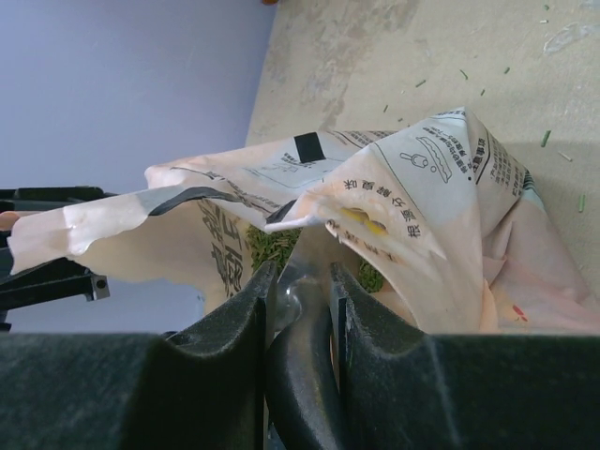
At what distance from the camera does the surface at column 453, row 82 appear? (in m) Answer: It's about 0.292 m away.
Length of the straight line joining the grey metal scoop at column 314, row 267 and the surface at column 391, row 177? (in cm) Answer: approx 5.1 cm
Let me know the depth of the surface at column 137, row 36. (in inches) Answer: Depth: 23.2 in.
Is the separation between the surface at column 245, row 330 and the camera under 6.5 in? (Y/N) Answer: Y
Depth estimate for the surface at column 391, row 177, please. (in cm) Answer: It's 15.8 cm away.
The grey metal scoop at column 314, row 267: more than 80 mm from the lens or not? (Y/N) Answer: Y
